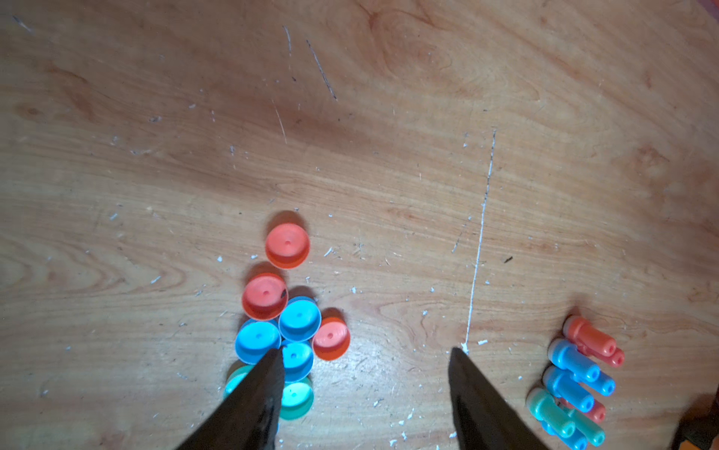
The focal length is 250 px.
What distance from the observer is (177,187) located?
0.14 m

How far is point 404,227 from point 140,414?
0.633 feet

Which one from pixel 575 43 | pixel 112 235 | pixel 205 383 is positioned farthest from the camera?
pixel 575 43

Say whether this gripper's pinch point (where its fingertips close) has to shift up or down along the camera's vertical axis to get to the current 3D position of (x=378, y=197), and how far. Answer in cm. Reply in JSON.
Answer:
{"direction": "up", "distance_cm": 6.4}

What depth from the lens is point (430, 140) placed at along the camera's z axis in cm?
18.3

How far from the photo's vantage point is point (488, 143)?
0.20 meters

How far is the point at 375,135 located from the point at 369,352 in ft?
0.49

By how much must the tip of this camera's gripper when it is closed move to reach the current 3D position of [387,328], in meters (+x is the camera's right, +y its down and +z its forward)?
(0.018, 0.029, 0.098)

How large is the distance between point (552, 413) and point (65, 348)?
1.208 feet

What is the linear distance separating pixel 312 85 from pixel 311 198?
2.52 inches

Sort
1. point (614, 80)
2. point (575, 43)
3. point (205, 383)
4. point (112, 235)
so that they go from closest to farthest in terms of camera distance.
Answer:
point (112, 235)
point (205, 383)
point (575, 43)
point (614, 80)

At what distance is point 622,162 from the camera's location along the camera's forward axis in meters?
0.26

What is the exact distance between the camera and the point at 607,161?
0.25m

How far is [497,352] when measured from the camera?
236 millimetres

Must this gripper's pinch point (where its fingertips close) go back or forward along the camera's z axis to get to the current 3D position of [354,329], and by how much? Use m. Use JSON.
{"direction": "forward", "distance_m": 0.089}

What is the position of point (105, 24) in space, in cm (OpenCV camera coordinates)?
(-12.3, -8.6, 11.9)

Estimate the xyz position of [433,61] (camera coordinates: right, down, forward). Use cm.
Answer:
(4.8, -10.2, 17.5)

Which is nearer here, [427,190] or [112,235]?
[112,235]

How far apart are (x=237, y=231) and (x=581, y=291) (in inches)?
13.06

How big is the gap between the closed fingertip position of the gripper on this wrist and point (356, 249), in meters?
0.09

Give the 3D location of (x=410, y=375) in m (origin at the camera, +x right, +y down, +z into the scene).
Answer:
(0.039, 0.121, 0.206)

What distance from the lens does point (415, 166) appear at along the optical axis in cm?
18.2

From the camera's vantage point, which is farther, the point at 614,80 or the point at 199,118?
the point at 614,80

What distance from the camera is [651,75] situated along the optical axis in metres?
0.25

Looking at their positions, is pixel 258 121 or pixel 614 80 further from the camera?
pixel 614 80

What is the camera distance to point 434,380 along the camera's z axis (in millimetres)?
216

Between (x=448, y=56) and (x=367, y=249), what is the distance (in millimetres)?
140
